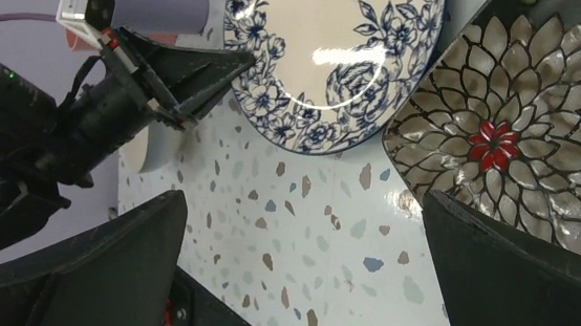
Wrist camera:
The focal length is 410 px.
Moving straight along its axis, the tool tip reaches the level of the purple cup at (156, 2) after three hundred thirty millimetres.
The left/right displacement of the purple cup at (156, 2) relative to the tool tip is one hundred sixty-four millimetres to the left.
